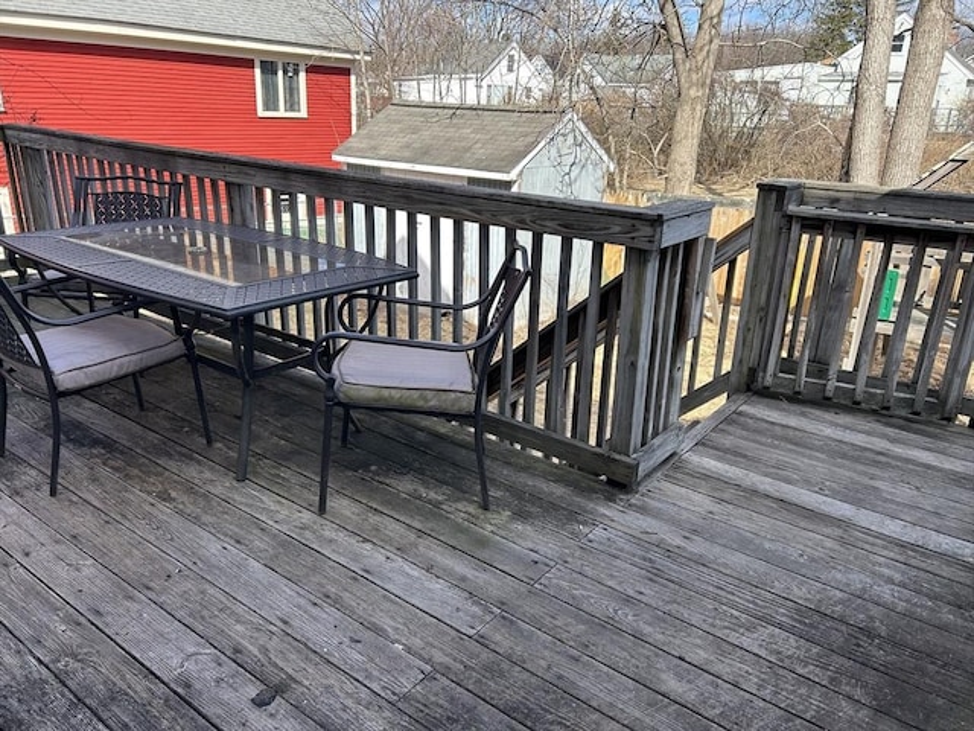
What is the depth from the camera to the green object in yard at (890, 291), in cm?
556.2
